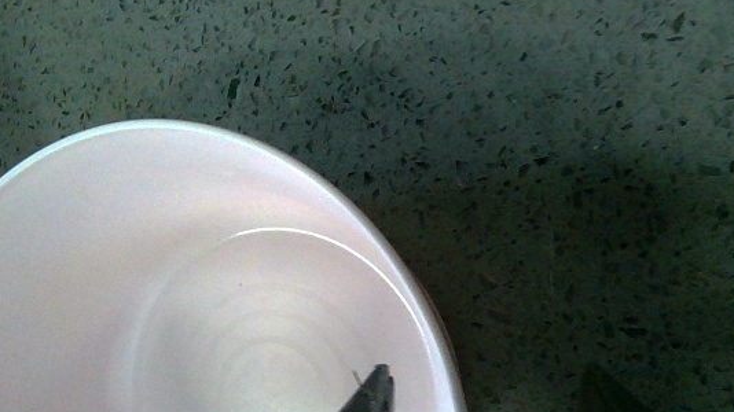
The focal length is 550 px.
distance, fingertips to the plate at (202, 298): 7.8 cm
